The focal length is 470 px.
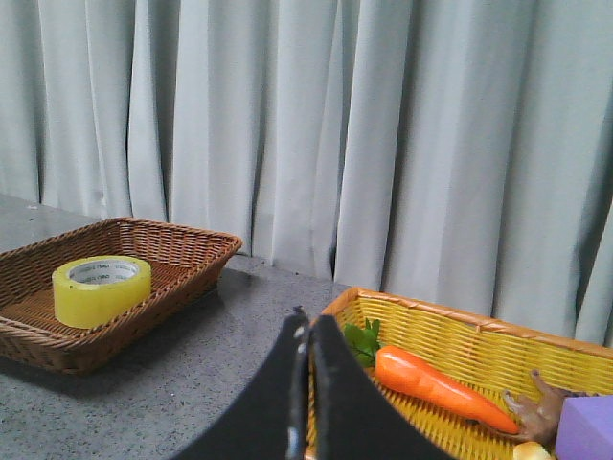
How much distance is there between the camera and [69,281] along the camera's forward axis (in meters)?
0.537

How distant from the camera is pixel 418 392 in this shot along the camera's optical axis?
45.8 centimetres

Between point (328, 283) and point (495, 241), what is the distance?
25.9 centimetres

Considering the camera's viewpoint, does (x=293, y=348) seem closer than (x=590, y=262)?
Yes

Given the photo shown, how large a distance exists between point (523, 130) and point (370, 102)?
0.204 m

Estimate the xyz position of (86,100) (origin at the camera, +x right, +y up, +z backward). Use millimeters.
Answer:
(-424, 227, -897)

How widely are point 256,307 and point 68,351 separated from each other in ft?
0.882

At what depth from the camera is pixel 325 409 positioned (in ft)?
0.244

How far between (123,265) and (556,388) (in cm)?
50.9

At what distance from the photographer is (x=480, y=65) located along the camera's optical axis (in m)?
0.590

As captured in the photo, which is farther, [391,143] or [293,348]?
[391,143]

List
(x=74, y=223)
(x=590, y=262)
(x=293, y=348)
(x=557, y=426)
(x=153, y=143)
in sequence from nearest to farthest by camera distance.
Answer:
(x=293, y=348), (x=557, y=426), (x=590, y=262), (x=153, y=143), (x=74, y=223)

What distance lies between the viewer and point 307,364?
0.296ft

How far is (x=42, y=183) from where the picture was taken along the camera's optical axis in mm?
1029

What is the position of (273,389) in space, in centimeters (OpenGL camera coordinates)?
(-0.6, -2.9, -8.0)

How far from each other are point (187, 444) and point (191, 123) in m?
0.541

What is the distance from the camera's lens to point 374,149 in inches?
26.55

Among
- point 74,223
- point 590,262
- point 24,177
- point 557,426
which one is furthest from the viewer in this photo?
point 24,177

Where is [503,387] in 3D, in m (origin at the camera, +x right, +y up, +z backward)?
(0.203, -0.176, -0.498)

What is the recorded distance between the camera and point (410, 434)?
6.6cm

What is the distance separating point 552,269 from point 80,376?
22.83 inches

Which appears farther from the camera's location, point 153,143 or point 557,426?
point 153,143

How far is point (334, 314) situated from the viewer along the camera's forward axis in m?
0.515
